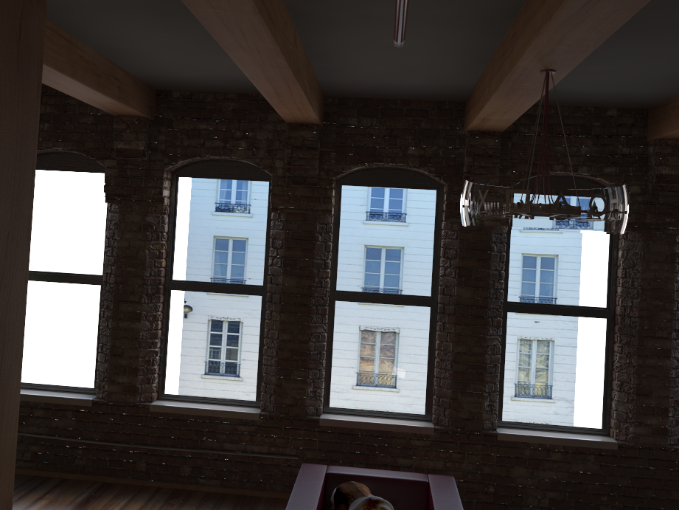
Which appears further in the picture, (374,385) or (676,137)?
(374,385)

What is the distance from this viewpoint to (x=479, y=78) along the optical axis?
456 centimetres

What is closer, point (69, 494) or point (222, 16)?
point (222, 16)

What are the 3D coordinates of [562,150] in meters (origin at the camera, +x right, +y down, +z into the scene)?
(1.83, -0.85, 5.33)

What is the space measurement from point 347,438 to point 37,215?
3.41 metres

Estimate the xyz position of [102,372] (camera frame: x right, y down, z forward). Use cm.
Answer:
(-207, 102, 574)

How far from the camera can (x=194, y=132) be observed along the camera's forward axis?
554 centimetres

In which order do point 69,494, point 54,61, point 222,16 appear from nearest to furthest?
point 222,16 < point 54,61 < point 69,494

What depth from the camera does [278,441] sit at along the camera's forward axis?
5.60m

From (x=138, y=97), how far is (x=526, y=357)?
387cm

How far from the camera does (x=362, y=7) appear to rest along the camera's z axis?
325 centimetres

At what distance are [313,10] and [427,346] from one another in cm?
323

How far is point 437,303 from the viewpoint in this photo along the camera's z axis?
563cm

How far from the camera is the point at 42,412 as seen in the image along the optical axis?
5.73m

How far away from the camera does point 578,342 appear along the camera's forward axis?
18.3 ft

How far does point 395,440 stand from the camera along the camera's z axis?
5.53 m

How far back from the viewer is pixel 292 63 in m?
3.60

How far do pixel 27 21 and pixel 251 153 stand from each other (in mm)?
4565

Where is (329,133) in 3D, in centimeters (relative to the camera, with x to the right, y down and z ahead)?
(-9, -102, 546)

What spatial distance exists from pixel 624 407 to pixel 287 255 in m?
3.03

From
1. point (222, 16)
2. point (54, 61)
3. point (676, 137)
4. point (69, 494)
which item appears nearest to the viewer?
point (222, 16)

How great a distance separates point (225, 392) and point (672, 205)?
4.05 meters

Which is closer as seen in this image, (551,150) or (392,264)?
(551,150)
